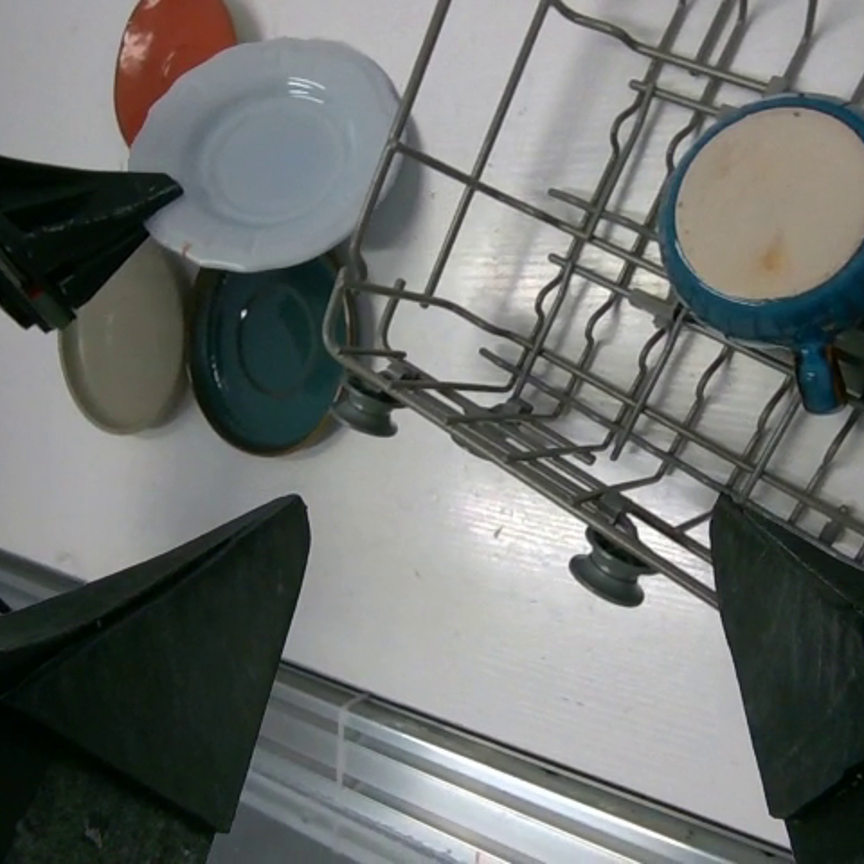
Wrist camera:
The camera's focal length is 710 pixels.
Should a rope on the blue cup be pulled rightwards to centre it in the frame? no
Swinging the camera left or right would put the rack seen at (607, 400) closer to the centre of view. Which is it? right
